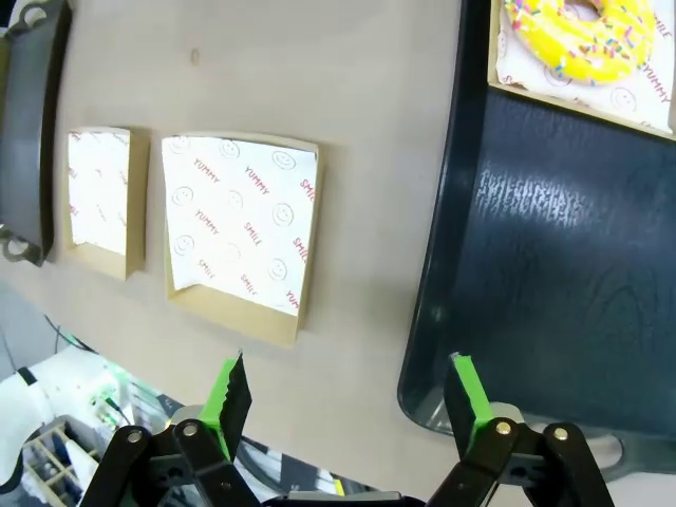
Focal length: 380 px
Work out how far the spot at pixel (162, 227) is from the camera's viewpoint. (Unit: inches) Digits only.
13.1

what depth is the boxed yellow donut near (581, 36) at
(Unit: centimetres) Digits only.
14.9

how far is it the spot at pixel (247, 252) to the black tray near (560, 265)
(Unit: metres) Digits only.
0.228

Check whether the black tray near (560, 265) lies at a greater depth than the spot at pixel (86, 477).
No.

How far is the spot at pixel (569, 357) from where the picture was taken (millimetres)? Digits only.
222

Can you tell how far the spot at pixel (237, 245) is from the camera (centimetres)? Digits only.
30.1

